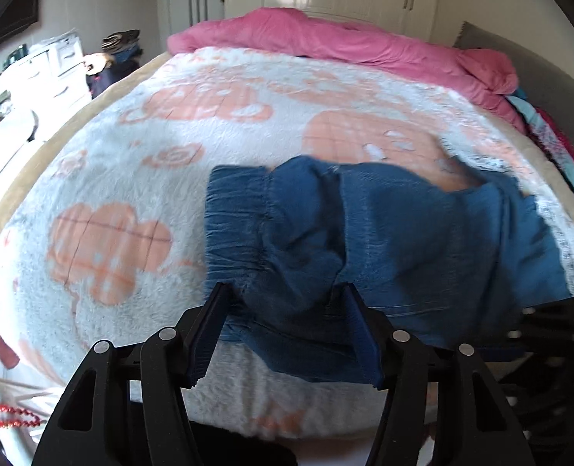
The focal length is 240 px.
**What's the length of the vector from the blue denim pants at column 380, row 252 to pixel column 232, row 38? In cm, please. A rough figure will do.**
82

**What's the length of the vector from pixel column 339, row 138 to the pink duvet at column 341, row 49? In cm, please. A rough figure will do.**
62

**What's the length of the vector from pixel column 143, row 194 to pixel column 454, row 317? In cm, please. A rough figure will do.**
27

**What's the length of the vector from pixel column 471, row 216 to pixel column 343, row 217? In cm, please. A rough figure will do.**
12

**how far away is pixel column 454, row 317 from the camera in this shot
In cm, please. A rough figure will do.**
12

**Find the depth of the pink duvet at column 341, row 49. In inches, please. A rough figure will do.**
24

